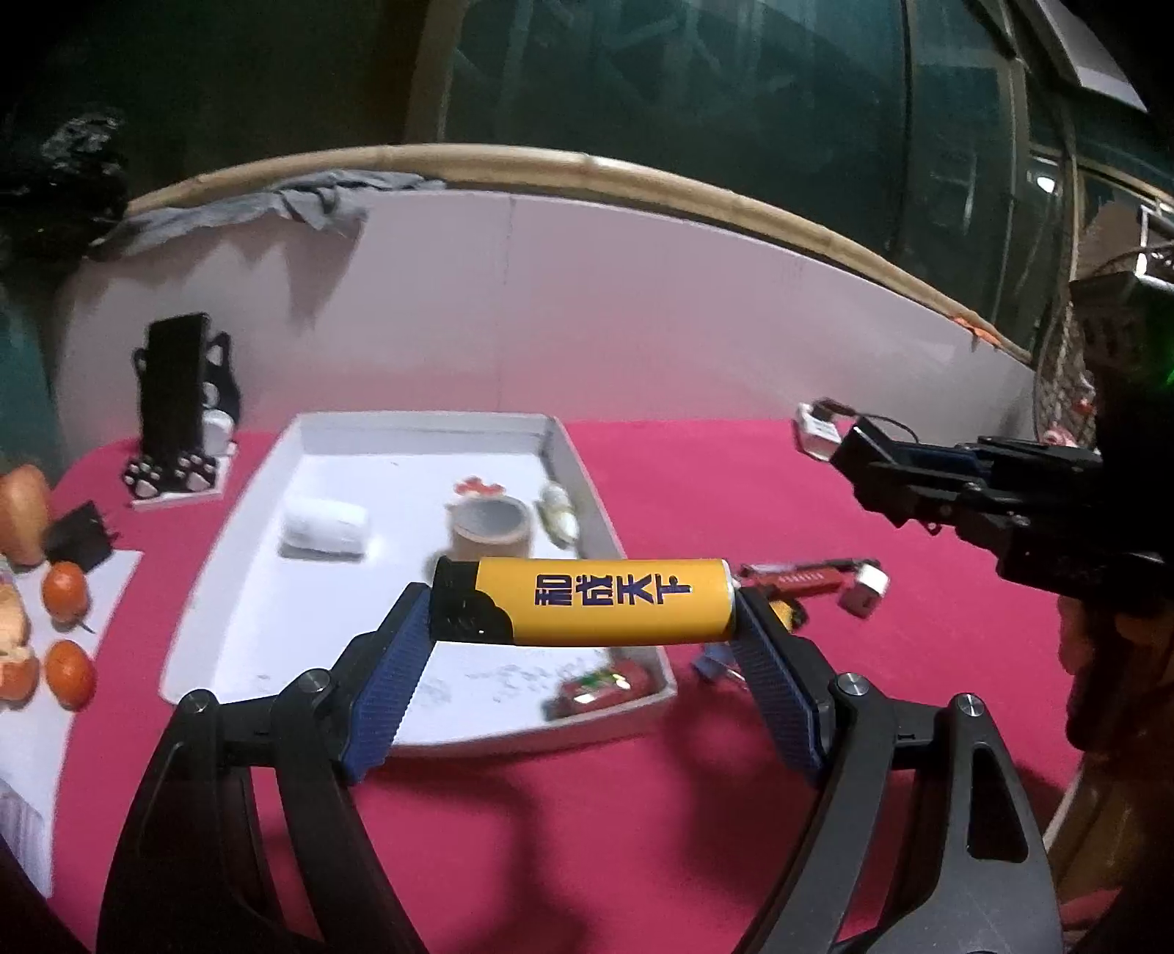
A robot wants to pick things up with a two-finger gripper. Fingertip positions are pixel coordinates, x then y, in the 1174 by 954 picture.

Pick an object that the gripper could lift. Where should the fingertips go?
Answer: [[274, 545], [385, 551]]

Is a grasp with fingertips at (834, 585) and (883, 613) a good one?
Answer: Yes

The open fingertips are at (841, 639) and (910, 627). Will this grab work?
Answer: No

